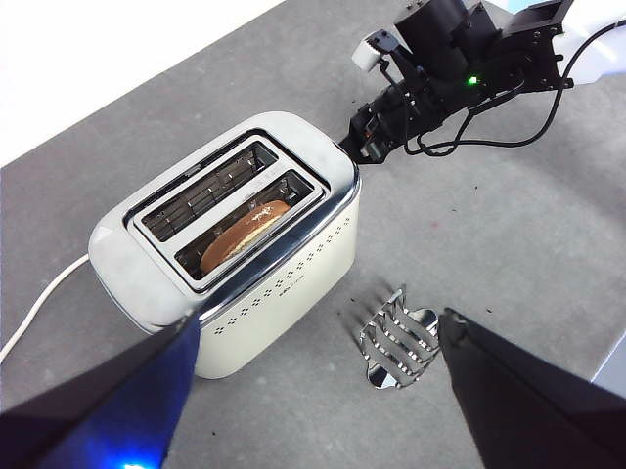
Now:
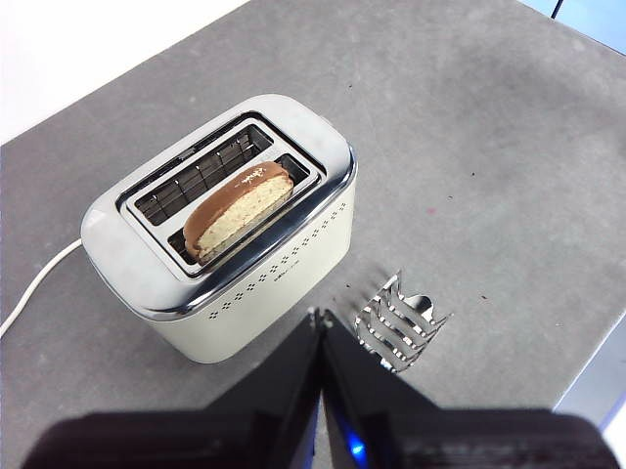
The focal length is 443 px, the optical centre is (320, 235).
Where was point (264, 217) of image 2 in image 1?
[269, 233]
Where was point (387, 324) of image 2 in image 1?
[392, 339]
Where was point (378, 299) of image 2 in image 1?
[382, 313]
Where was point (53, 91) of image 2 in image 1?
[61, 109]
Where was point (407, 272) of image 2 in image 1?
[412, 286]
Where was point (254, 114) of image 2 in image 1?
[259, 131]
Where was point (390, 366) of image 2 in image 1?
[396, 382]
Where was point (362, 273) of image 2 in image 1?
[367, 287]
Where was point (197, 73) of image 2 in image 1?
[202, 90]
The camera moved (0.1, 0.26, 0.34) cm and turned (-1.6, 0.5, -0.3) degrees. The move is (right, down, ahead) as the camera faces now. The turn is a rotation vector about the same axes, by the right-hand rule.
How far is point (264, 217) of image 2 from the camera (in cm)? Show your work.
Match in image 1: (269, 233)
Lens distortion: small
Without the rotation = (269, 233) rotated by (1.6, -0.5, 0.3) degrees = (265, 220)
Disparity in y = 220 - 217 = 3 px, too small to triangulate
Depth ≈ 39.3 cm
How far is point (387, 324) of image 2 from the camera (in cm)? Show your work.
Match in image 1: (392, 339)
Lens distortion: small
Without the rotation = (392, 339) rotated by (1.6, -0.5, 0.3) degrees = (387, 326)
Disparity in y = 326 - 324 = 2 px, too small to triangulate
Depth ≈ 52.9 cm
